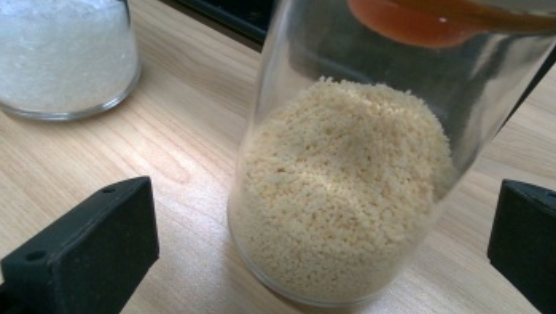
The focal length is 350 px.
Between pixel <504, 252> and pixel <35, 70>, how much farther out is the latter in cm? Round it.
7 centimetres.
Between pixel <303, 98> and pixel <504, 252>, how far is it in cm? Round it.
7 centimetres.
What is the distance between pixel <34, 19> and pixel <348, 118>, measured point to point in cm? Round it.
14 centimetres.
Who is nearer to the camera, pixel <303, 98> or pixel <34, 19>?
Pixel <303, 98>.
how far is it pixel <134, 249> to pixel <35, 70>
Report lengths in cm. Round it.
13 centimetres.
Tell me the distance from the camera to pixel <134, 249>. Report lengths in cm. Round it.
8 centimetres.
Assess if pixel <348, 118> is at a larger distance from the camera than pixel <180, 96>.
No.
